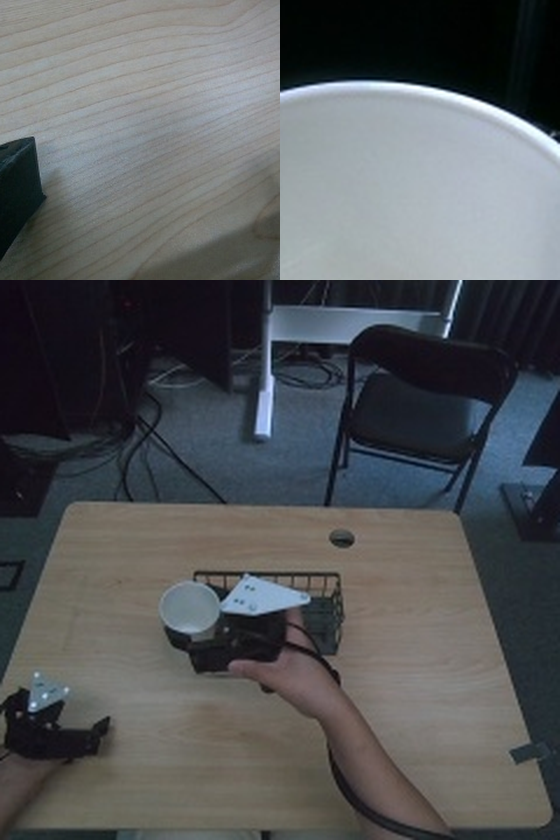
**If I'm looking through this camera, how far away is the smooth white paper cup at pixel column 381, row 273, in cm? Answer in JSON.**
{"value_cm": 13.5}

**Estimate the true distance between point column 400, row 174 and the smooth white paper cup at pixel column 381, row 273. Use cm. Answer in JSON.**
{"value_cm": 3.1}

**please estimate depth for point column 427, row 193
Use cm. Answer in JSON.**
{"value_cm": 12.0}

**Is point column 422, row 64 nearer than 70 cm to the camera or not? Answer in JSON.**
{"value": false}

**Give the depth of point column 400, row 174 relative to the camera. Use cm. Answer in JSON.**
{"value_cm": 11.9}

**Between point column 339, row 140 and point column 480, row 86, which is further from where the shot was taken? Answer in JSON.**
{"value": "point column 480, row 86"}

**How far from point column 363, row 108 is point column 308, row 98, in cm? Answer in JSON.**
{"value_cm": 1.2}

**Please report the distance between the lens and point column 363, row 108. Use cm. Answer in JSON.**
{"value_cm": 10.9}

